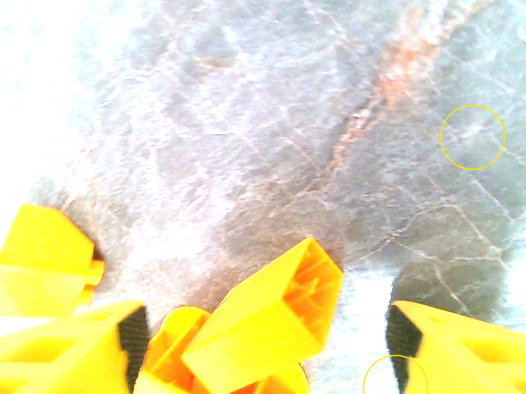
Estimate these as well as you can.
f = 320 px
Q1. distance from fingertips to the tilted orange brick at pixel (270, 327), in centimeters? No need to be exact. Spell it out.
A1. Two centimetres

